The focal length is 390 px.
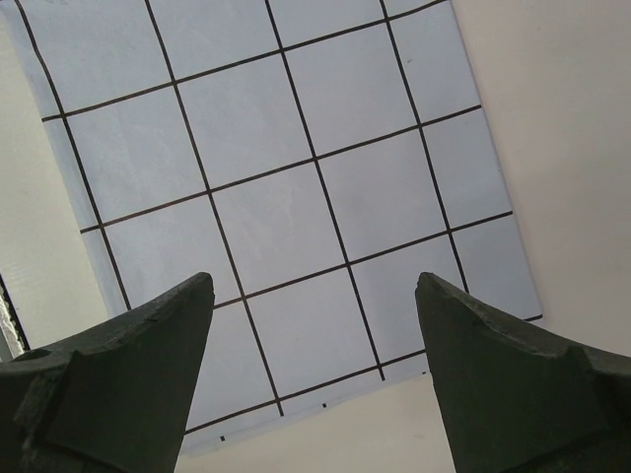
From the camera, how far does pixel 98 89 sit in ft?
0.91

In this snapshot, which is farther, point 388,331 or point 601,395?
point 388,331

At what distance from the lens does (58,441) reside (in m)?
0.06

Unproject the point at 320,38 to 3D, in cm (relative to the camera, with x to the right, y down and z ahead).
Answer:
(0.2, -14.7, 28.5)

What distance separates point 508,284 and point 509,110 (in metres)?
0.14

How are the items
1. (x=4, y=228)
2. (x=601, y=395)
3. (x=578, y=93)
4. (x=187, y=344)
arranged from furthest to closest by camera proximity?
(x=578, y=93)
(x=4, y=228)
(x=187, y=344)
(x=601, y=395)

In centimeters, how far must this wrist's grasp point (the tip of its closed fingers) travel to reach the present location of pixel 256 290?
14.9

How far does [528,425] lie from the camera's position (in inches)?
2.82

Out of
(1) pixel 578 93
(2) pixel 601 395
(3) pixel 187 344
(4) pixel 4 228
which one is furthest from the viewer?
(1) pixel 578 93

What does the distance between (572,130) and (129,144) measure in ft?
1.11

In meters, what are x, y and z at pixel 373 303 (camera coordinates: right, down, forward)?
(0.042, 0.051, 0.296)

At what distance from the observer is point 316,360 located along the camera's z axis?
0.967ft

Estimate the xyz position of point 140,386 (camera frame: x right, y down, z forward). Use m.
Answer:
(-0.041, 0.034, 0.087)

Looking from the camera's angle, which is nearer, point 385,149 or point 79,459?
point 79,459

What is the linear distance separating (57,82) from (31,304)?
16.3 cm

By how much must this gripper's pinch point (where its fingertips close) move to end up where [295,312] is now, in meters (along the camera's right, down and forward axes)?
(-0.016, 0.041, 0.143)

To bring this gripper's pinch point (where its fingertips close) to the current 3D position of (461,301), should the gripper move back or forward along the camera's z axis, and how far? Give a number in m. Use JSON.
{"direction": "back", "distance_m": 0.040}

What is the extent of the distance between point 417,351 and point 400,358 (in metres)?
0.01

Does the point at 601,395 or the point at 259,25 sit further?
the point at 259,25

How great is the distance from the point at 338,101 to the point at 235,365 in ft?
0.70

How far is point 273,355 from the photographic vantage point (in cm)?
29.2

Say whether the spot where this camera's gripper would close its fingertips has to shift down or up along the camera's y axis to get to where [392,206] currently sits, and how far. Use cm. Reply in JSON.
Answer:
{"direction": "up", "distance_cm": 4.0}

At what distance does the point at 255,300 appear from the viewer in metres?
0.29

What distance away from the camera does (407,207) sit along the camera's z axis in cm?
29.5

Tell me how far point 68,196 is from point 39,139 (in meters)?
0.04

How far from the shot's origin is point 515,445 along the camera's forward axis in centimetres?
7.8

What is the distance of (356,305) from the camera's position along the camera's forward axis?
0.29 metres
